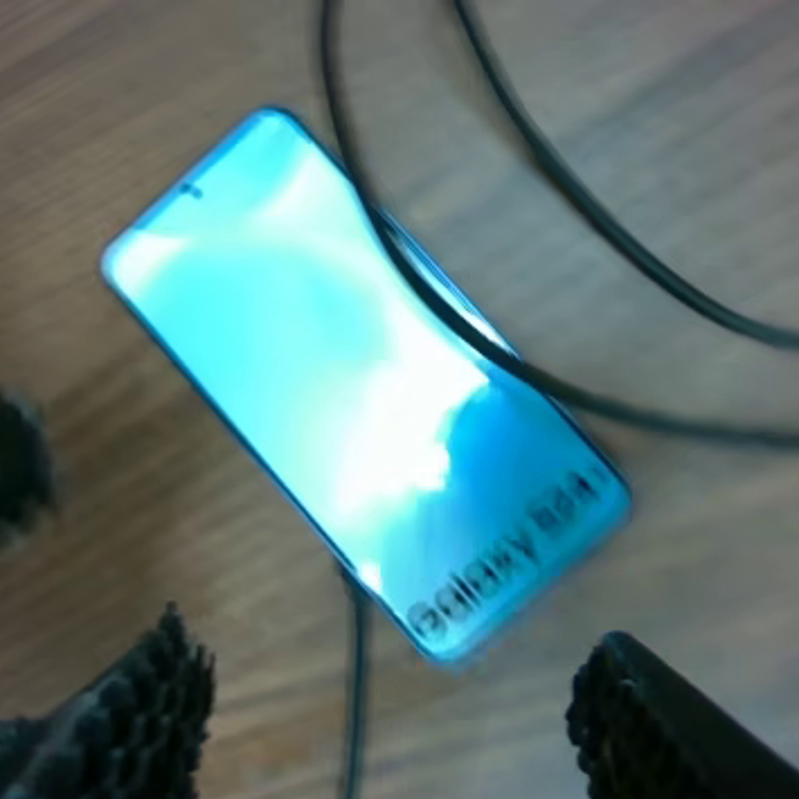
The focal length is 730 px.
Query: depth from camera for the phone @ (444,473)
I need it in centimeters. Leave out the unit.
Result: 20.7
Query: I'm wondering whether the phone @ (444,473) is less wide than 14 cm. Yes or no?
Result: Yes
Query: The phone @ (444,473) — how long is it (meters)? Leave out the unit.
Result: 0.157
